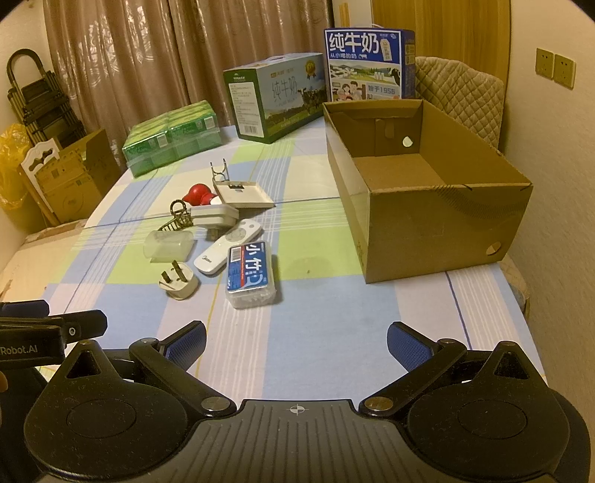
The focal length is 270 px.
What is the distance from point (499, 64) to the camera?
0.564 m

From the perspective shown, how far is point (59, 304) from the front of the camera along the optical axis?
360mm

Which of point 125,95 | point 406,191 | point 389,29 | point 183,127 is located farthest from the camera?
point 125,95

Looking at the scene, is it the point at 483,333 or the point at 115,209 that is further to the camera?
the point at 115,209

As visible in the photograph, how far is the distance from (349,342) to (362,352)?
1.9 cm

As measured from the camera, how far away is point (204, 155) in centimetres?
66.0

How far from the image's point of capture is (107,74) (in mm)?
1176

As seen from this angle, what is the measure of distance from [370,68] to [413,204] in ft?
1.740

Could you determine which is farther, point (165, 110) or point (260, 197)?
point (165, 110)

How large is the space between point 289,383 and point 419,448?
23.3 centimetres

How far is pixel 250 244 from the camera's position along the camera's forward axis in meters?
0.360

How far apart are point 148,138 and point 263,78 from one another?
0.326m

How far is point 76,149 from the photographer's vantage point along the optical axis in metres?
0.907

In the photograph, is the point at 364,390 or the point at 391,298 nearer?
the point at 364,390

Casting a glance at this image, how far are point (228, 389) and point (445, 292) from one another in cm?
26.9

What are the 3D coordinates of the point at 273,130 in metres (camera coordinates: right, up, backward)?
(-0.056, 0.317, -0.641)

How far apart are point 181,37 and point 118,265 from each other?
1.396 m

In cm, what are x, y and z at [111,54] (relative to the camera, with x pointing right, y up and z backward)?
(-114.2, 125.6, -108.2)

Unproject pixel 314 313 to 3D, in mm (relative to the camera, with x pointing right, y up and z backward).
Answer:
(20, -63, -310)

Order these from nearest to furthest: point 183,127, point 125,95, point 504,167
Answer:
point 504,167 < point 183,127 < point 125,95

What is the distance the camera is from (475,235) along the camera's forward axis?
0.277 metres

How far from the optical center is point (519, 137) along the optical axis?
2.123ft

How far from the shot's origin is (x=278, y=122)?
0.640 meters
